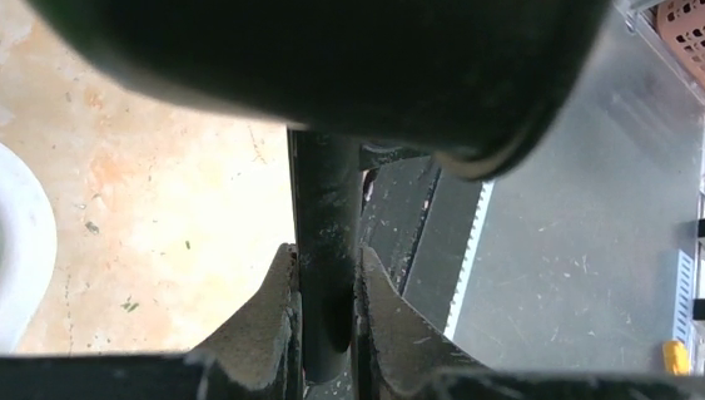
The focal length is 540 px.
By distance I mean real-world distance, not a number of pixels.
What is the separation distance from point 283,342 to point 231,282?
297 millimetres

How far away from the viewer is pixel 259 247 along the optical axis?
0.391 m

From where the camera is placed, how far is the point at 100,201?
33.5 centimetres

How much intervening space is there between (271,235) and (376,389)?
0.332 m

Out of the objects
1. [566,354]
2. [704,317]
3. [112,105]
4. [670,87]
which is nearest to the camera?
[112,105]

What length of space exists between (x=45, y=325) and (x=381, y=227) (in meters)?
0.257

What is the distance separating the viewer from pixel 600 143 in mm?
684

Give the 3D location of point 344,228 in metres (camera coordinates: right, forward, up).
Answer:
(-0.002, 0.108, -0.006)

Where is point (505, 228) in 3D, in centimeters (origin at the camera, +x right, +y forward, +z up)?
(15.1, 54.6, -2.8)

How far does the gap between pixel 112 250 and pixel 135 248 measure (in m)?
0.014

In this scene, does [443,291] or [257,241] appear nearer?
[257,241]

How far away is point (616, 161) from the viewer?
2.292ft

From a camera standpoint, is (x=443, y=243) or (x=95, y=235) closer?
(x=95, y=235)

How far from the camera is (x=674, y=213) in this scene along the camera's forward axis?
2.483 feet

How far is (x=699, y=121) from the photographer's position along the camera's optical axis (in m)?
0.868

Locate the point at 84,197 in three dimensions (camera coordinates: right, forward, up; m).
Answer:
(-0.168, 0.330, 0.002)

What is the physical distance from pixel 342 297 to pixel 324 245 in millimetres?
16

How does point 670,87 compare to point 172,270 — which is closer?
point 172,270

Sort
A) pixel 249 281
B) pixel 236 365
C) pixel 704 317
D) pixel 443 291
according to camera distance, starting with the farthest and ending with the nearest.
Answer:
pixel 704 317 → pixel 443 291 → pixel 249 281 → pixel 236 365

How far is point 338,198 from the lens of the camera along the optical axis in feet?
0.336

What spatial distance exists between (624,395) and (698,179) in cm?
93.0

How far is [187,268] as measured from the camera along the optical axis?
35.8cm

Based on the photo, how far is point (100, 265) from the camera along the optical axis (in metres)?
0.328
